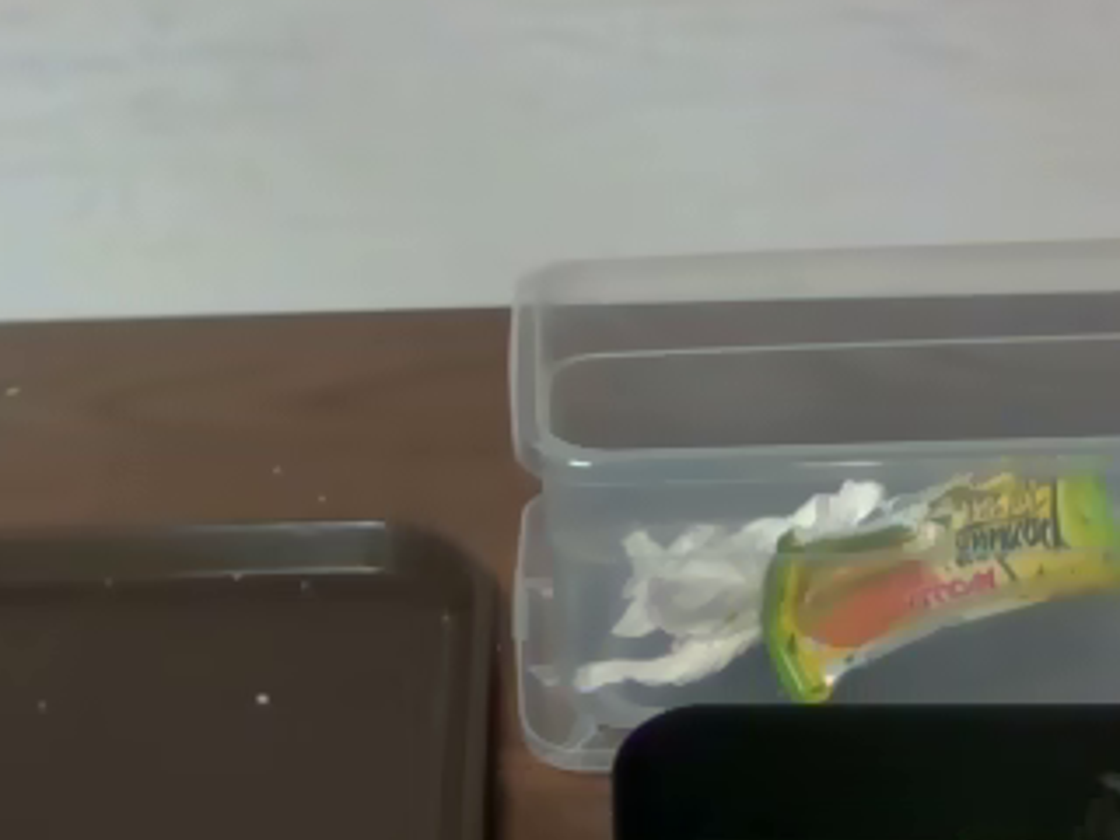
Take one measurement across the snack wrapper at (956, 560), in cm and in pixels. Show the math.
Physical size ≈ 9.6 cm
Endpoints: (765, 633), (1109, 503)
Apparent size = √((1109 − 765)² + (633 − 503)²) = 368 px
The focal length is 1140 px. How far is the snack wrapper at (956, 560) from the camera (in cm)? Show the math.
Distance = focal length × physical size / apparent size = 1140 × 9.6 / 368 = 29.7 cm
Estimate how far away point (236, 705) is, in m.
0.356
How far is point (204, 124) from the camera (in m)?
0.579
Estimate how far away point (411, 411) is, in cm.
52.0
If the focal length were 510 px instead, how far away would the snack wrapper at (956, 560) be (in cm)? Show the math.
Distance = focal length × physical size / apparent size = 510 × 9.6 / 368 = 13.3 cm
